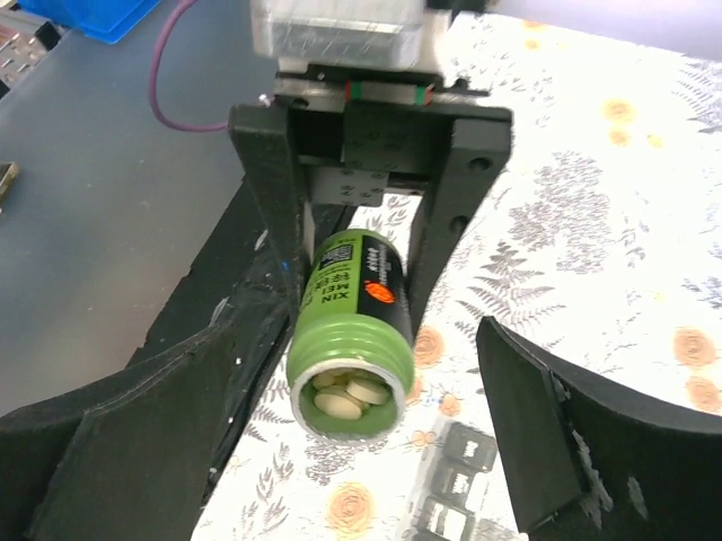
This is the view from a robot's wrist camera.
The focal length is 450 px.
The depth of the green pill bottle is 6.1 inches.
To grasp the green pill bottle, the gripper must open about 1.8 inches.
